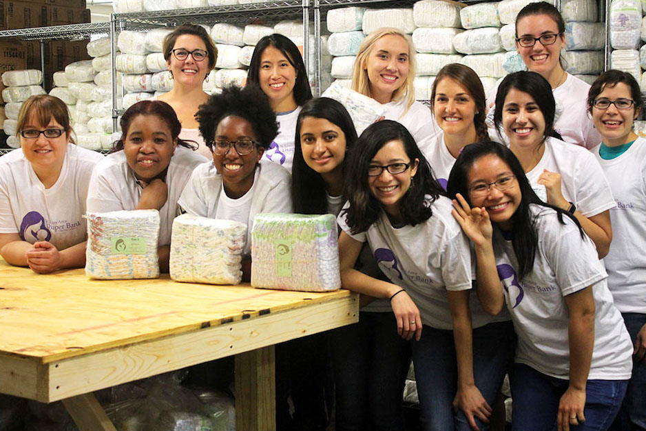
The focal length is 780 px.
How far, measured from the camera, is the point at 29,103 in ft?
9.81

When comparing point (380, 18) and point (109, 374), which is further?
point (380, 18)

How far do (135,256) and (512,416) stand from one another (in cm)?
135

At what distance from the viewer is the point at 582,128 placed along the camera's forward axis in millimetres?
2958

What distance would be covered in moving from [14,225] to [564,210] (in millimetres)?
2063

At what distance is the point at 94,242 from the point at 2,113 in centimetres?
380

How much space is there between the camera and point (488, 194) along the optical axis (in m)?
2.37

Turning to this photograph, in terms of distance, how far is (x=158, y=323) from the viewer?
2.05 meters

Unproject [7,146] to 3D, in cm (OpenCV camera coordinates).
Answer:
(-241, -53, 601)

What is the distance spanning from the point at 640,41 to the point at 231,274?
2212 mm

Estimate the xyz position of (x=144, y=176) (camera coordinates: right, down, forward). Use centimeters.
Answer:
(-65, -14, 288)

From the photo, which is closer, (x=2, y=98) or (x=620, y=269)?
(x=620, y=269)

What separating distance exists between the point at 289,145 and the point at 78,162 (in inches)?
32.9

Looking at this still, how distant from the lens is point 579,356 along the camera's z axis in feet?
7.53

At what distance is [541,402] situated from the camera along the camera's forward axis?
7.97ft

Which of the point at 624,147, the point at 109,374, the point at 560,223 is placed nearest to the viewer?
the point at 109,374

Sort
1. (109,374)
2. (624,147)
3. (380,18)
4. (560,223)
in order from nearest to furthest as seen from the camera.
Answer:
(109,374) → (560,223) → (624,147) → (380,18)

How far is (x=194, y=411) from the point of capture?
2.58 m

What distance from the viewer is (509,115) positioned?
263cm

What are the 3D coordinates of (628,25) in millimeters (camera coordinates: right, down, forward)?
(1347, -838, 3450)

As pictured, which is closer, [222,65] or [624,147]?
[624,147]

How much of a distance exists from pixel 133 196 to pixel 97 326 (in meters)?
0.97

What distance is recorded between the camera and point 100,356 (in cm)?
184
